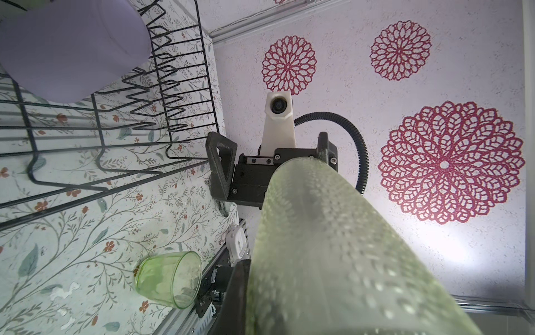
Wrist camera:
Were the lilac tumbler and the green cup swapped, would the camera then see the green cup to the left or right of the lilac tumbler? left
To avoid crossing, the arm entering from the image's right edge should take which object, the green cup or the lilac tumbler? the green cup
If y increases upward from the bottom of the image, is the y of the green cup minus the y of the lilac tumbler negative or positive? negative
